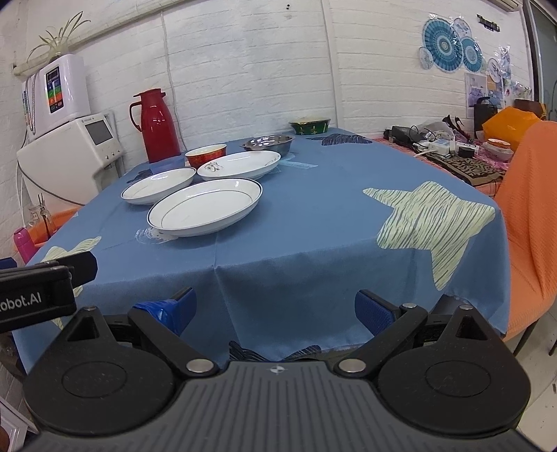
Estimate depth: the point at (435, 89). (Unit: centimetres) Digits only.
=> 104.4
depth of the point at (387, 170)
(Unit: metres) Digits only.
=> 0.486
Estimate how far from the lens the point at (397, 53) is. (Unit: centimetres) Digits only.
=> 94.6
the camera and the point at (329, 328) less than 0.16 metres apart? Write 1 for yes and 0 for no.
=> 0
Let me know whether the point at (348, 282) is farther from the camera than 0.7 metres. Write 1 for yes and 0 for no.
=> 0
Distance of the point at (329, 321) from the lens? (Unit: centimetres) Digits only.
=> 30.4
